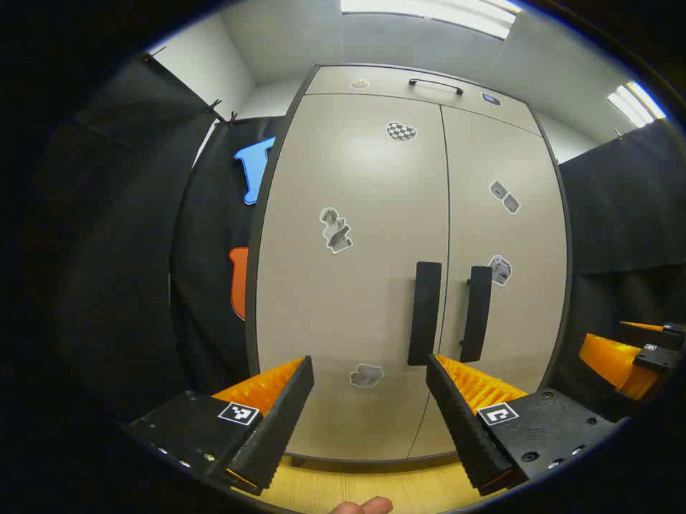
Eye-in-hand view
Prompt: Find out if the closed shoe cabinet at x=379, y=285 is farther than 20 centimetres from the camera
Response: Yes

Prompt: If you measured straight from point x=393, y=315 to the closed shoe cabinet at x=379, y=285 with a ruler, what would you get? No need to be exact. Reply in plain English.
Response: ~5 centimetres

Prompt: Determine whether point x=284, y=380 or point x=393, y=315 is closer to the camera. Reply in plain English.
Response: That's point x=284, y=380.

Prompt: For this image, is the camera closer to point x=483, y=314 or not, when compared with point x=436, y=119?
Response: Yes

